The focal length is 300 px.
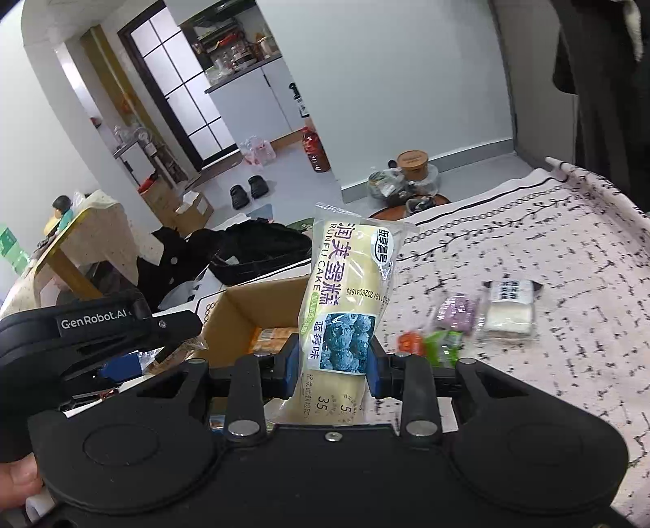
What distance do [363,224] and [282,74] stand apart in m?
2.37

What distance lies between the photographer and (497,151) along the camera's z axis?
125.0cm

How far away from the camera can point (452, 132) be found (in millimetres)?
1217

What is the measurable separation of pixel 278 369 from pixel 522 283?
274 mm

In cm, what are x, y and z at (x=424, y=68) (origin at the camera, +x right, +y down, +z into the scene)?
(37.5, -82.3, 101.8)

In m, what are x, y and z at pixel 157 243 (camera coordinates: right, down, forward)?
(-0.660, -0.089, 0.994)

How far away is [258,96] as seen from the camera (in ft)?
6.81

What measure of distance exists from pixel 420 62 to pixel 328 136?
20.71 inches

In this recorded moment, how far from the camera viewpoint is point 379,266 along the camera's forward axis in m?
0.14

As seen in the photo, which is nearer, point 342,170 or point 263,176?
point 342,170

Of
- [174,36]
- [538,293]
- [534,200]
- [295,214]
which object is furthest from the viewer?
[174,36]

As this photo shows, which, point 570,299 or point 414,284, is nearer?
point 570,299

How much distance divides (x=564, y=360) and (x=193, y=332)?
313 mm

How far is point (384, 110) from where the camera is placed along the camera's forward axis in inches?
45.64

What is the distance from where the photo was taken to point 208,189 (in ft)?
7.87

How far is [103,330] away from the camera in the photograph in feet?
0.34

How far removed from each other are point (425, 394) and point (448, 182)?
1.35 m

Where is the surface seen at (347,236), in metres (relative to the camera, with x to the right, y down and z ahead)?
(0.007, -0.015, 0.143)

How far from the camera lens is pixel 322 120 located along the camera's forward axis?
118.9 centimetres

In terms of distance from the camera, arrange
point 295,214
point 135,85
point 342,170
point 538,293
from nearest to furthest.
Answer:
point 538,293
point 342,170
point 295,214
point 135,85

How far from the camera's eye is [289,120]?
2.24 metres

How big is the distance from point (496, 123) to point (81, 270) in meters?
2.05

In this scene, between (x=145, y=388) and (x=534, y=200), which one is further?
(x=534, y=200)
